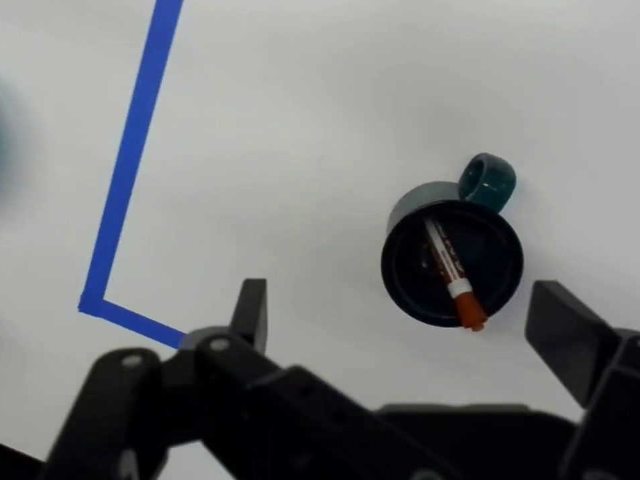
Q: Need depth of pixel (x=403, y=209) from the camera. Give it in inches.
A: approximately 16 in
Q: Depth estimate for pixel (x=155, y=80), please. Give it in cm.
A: approximately 44 cm
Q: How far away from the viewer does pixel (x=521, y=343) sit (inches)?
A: approximately 19 in
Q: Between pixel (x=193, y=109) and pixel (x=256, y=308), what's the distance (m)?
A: approximately 0.36 m
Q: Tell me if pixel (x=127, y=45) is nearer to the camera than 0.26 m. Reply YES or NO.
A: NO
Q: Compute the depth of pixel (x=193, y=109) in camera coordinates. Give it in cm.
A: approximately 45 cm
